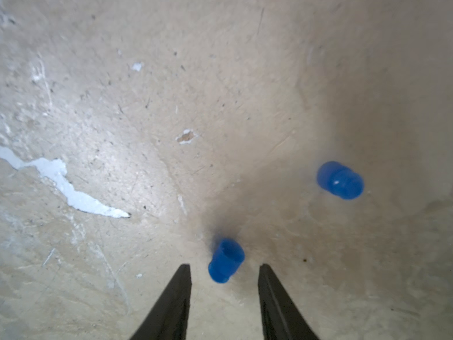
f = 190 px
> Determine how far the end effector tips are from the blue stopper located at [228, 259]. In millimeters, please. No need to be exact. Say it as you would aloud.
twelve millimetres
